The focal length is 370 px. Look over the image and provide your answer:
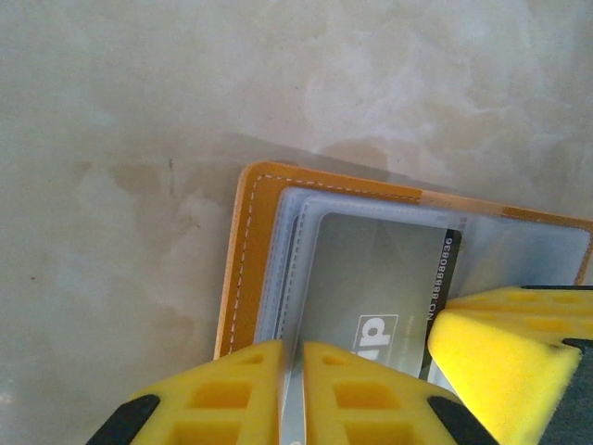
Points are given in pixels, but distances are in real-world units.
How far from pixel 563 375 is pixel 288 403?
0.066m

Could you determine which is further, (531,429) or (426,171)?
(426,171)

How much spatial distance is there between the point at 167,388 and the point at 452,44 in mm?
124

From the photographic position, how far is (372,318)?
0.105 m

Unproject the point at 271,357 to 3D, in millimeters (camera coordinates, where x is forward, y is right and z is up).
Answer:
(79, -4, -29)

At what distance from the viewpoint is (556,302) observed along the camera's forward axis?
114mm

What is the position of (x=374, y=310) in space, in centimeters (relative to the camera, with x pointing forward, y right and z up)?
(10.5, 2.4, -2.4)

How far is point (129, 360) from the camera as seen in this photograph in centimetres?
8.7

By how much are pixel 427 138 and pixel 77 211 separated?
10.1 centimetres

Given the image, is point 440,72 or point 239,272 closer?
point 239,272

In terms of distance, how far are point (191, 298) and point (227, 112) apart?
0.046 meters

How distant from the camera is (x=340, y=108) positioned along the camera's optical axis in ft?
0.330

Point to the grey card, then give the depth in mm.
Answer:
(380, 268), 103 mm

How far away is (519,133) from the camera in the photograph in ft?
0.444

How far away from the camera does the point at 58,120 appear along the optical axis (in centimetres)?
7.3

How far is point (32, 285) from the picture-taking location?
0.250 feet

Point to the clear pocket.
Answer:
(283, 278)

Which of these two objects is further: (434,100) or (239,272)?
(434,100)

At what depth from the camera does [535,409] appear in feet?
0.281
